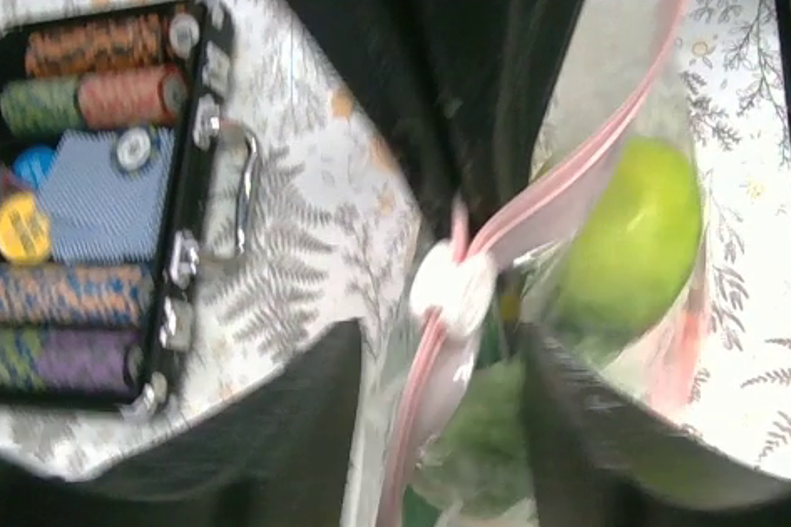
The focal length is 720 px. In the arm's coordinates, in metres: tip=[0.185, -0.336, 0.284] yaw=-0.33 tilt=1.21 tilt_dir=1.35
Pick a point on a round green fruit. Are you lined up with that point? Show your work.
Round green fruit: pixel (626, 266)
Spot straight below the gripper: (439, 340)
Offset right in the picture ~ 0.036 m
Offset up in the picture ~ 0.038 m
Picture right, in the arm's axes = (cos(yaw), sin(yaw)) = (cos(-0.33), sin(-0.33)) = (0.946, -0.324)
Picture up, in the arm's axes = (-sin(yaw), cos(yaw)) = (0.324, 0.946)
Move = offset right * picture right + offset up * picture up = 0.036 * (0.946, -0.324) + 0.038 * (0.324, 0.946) = (0.046, 0.024) m
Target = tip + move = (0.185, -0.336) + (0.046, 0.024) = (0.231, -0.312) m
Length of the move = sqrt(0.046**2 + 0.024**2) = 0.052 m
Lined up (within 0.02 m)? 0.052 >= 0.02, so no
